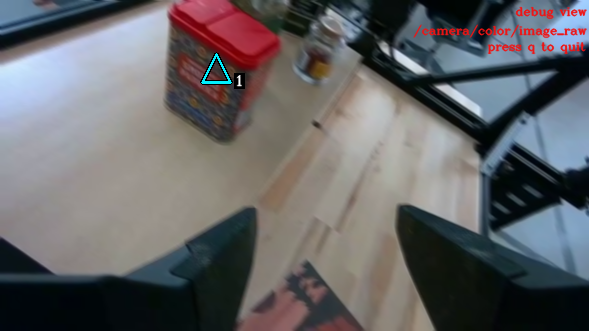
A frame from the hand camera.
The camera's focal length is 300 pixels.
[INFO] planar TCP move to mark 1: left 6.1 cm, up 5.1 cm
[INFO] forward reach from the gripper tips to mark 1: 10.1 cm
